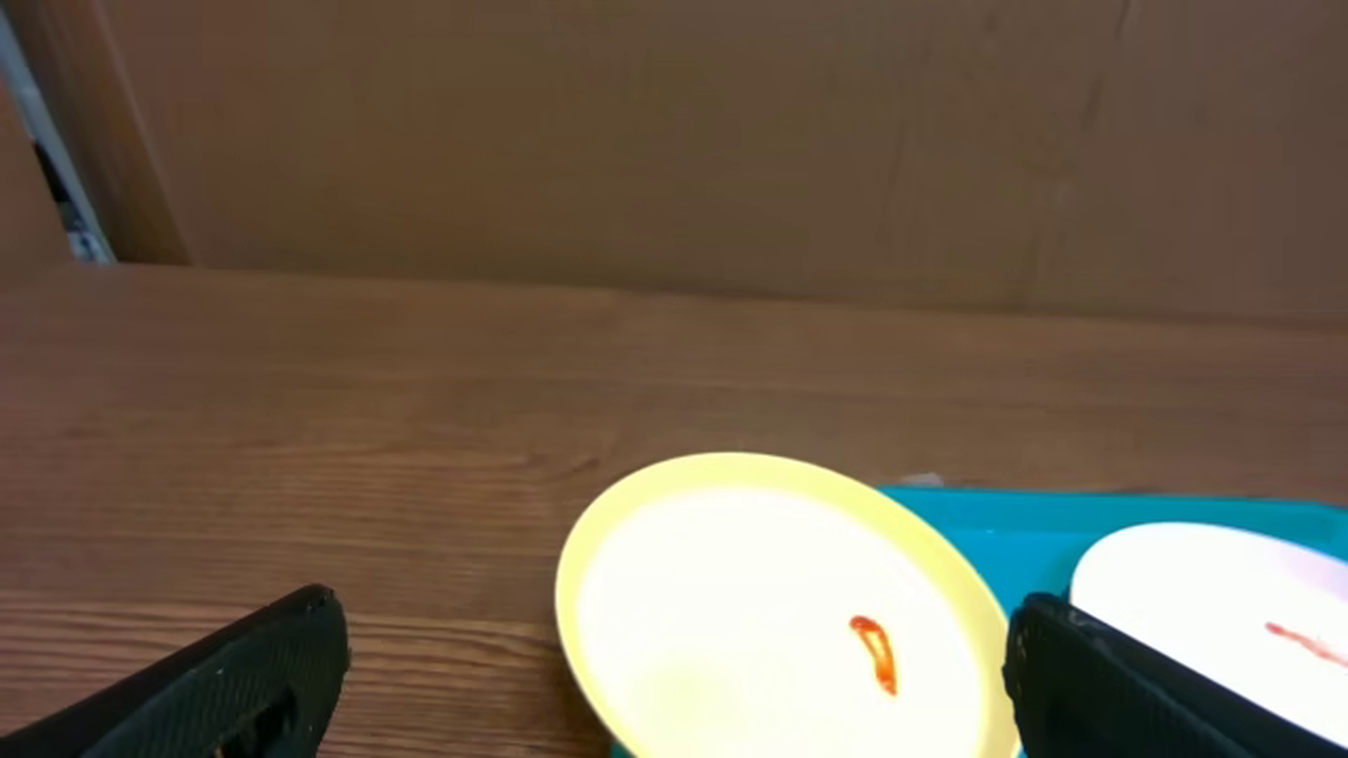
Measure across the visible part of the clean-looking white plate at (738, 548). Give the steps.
Physical size: about 18.5 cm
Edges: (557, 605), (997, 605)
Apparent size = 997 - 557 = 440 px
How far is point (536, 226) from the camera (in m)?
0.59
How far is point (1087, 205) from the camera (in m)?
0.58
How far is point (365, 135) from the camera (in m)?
0.56
